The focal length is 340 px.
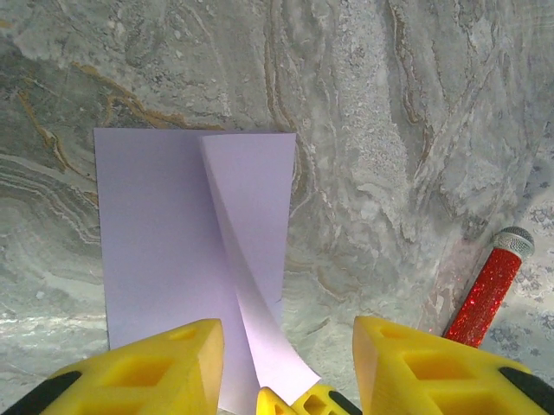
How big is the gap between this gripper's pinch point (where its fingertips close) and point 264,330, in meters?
0.107

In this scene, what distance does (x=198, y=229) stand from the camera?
0.157 metres

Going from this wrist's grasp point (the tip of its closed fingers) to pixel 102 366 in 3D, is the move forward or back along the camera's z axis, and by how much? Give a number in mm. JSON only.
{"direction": "back", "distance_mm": 27}

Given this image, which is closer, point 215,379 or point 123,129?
point 215,379

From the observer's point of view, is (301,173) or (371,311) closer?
(301,173)

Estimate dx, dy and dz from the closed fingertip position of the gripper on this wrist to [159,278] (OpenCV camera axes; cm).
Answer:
(-5.5, -0.4, 5.7)

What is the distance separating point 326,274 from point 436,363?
16.5cm

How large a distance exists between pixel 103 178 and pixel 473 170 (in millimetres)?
379

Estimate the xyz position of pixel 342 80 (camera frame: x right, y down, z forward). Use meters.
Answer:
(0.036, -0.074, 0.198)

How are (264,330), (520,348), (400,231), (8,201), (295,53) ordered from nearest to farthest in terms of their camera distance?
(8,201) → (295,53) → (264,330) → (400,231) → (520,348)

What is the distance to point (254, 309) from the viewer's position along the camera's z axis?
192 mm

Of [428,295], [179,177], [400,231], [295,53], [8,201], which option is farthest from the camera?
[428,295]

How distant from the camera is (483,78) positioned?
0.335 metres

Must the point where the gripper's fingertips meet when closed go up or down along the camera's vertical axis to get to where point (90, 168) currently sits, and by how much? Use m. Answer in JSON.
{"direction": "up", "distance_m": 0.049}

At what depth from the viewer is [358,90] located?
0.210m

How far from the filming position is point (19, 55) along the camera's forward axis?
0.100 m

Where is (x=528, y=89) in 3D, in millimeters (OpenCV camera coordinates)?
(326, -157, 443)

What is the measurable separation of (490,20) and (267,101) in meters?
0.277

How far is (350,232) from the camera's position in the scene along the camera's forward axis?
24.2 cm

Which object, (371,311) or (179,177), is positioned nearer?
(179,177)

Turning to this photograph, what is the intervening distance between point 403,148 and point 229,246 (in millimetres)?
166

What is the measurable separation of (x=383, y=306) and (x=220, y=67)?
25.2 centimetres

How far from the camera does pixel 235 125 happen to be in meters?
0.157

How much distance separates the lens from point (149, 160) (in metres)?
0.134

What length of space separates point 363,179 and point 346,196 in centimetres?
2.0

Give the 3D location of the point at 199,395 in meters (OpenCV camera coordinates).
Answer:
(-0.017, 0.039, 0.070)

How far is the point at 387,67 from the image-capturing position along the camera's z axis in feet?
0.734
